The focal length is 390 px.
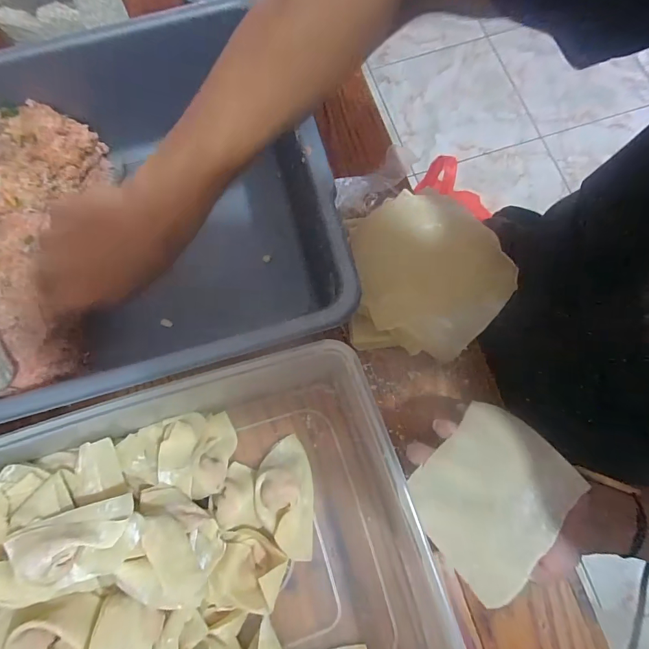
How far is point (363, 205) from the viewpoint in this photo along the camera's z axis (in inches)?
16.03

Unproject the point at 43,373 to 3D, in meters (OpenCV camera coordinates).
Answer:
(-0.235, 0.041, 0.328)

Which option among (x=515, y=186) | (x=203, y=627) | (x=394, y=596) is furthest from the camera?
(x=515, y=186)

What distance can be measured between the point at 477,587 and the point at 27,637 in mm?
287

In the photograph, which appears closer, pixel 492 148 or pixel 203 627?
pixel 203 627

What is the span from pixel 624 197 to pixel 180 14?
18.26 inches

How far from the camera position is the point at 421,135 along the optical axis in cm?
118.0

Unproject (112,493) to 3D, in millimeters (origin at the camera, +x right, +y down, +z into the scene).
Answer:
(-163, 129, 301)

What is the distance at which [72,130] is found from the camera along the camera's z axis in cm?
37.9

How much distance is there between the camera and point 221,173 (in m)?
0.270

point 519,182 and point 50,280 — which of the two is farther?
point 519,182

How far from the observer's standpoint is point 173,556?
271mm

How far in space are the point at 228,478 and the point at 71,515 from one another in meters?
0.117

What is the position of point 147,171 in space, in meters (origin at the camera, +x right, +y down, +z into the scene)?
(-0.116, -0.100, 0.258)

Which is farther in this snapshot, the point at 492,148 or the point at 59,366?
the point at 492,148

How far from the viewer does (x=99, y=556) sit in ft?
0.855

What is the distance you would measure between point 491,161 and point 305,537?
1.167 m

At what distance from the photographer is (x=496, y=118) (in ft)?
3.833

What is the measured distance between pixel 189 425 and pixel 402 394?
198 millimetres

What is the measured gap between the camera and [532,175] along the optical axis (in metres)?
1.131

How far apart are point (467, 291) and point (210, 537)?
292mm

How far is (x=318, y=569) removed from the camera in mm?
345

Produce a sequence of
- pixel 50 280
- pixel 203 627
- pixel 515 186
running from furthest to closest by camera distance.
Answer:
1. pixel 515 186
2. pixel 203 627
3. pixel 50 280
